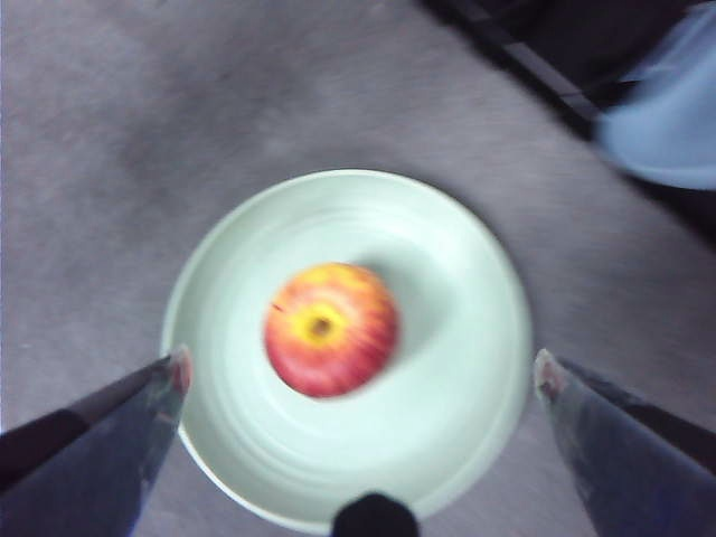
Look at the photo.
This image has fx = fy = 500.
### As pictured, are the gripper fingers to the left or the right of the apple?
Right.

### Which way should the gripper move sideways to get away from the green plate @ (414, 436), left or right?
Left.

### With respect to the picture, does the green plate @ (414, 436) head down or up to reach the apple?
Up.

